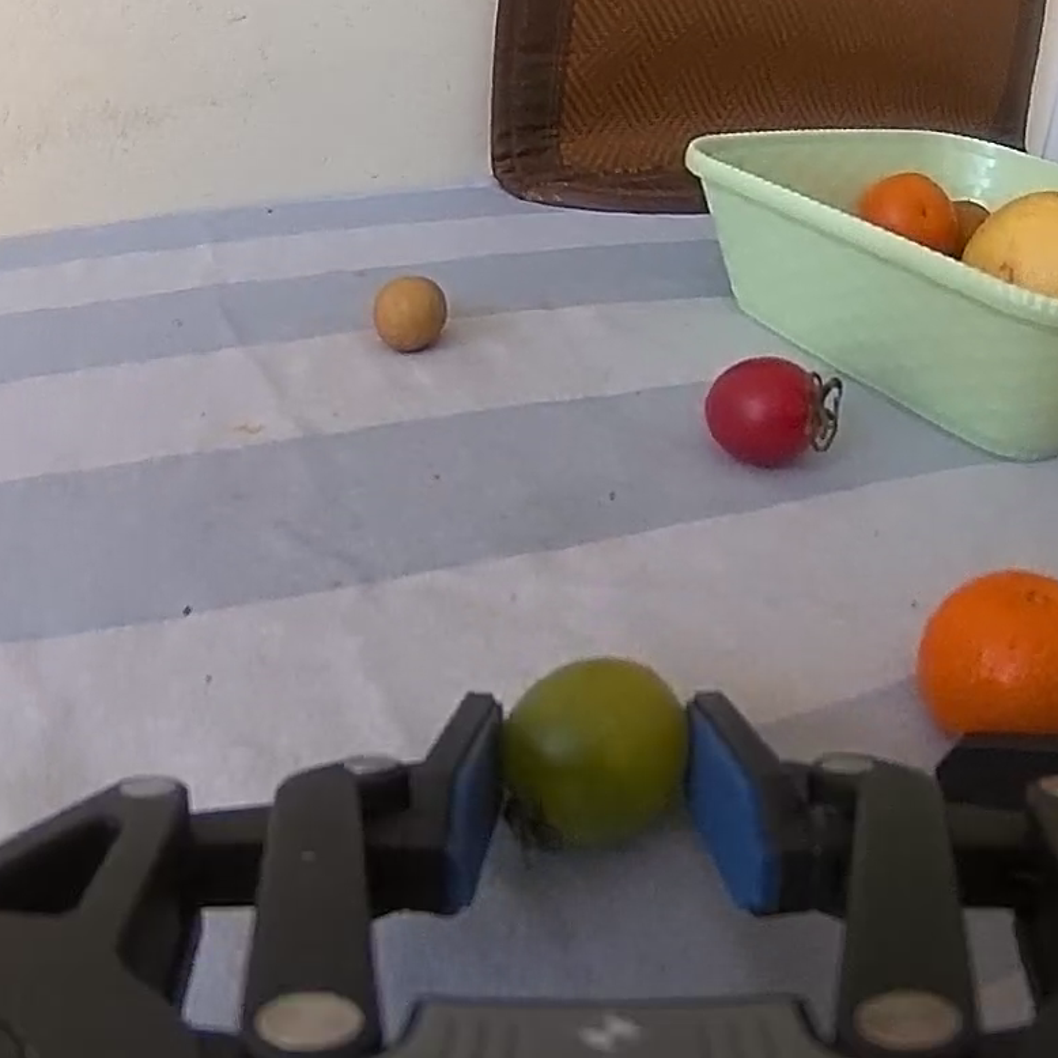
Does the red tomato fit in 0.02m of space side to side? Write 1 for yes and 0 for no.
0
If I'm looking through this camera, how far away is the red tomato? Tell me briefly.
About 0.24m from the camera.
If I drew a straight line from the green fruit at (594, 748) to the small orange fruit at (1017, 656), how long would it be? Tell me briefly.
About 0.08m.
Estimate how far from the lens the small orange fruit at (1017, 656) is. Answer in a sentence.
That's 0.16m.
